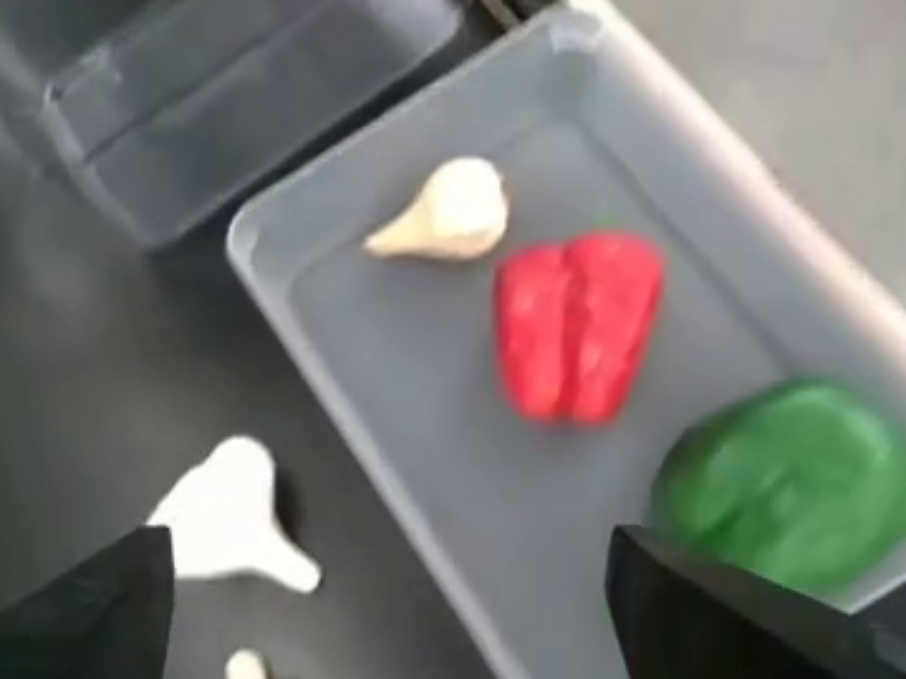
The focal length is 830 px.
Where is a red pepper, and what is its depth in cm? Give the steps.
Pixel: (581, 324)
Edge pixels: (579, 236), (579, 422)
Size in the image = 422 - 236 = 186 px
Actual size: about 7.3 cm
Distance = focal length * actual size / size in the image = 830 * 7.3 / 186 = 32.6 cm
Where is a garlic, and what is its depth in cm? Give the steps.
Pixel: (445, 215)
Edge pixels: (417, 195), (478, 256)
Size in the image = sqrt((478 - 417)^2 + (256 - 195)^2) = 86 px
Actual size: about 3.9 cm
Distance = focal length * actual size / size in the image = 830 * 3.9 / 86 = 37.6 cm
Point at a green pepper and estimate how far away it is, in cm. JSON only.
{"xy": [791, 485], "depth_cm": 27.8}
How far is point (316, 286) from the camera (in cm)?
40.1
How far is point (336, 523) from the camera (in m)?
0.374
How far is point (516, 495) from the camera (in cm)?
36.3
